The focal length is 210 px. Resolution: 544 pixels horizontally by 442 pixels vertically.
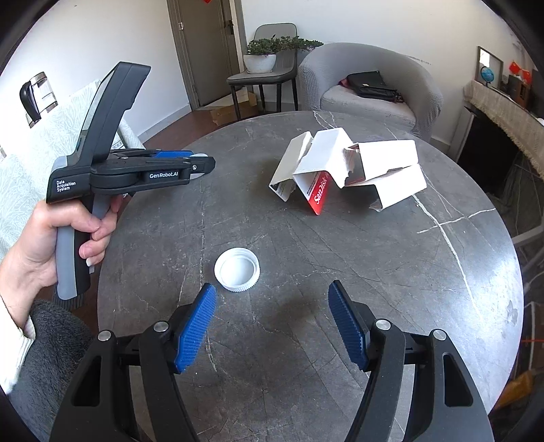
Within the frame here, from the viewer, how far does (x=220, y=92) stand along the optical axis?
86.05 inches

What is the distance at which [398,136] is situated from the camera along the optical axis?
0.266m

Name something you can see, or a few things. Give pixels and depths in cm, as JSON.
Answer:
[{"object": "smaller white cap", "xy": [237, 269], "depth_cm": 14.8}]

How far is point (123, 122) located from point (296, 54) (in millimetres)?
1243

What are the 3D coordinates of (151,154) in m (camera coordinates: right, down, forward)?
(-0.136, -0.085, 0.198)

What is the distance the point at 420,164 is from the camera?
0.216 m

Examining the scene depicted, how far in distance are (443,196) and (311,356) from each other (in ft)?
0.728

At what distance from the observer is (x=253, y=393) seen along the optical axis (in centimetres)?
9.5

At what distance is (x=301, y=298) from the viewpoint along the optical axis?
132 millimetres

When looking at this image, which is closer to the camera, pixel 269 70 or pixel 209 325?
pixel 209 325

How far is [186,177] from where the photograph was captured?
0.160 m

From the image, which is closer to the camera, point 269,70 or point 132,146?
point 132,146

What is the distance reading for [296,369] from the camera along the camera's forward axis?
0.338 feet

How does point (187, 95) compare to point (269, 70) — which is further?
point (187, 95)

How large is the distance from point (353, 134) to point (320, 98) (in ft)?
2.572

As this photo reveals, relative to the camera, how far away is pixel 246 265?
15.0 centimetres

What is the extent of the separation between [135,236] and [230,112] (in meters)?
1.699

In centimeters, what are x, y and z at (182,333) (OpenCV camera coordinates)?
(-3.7, 4.3, 7.3)
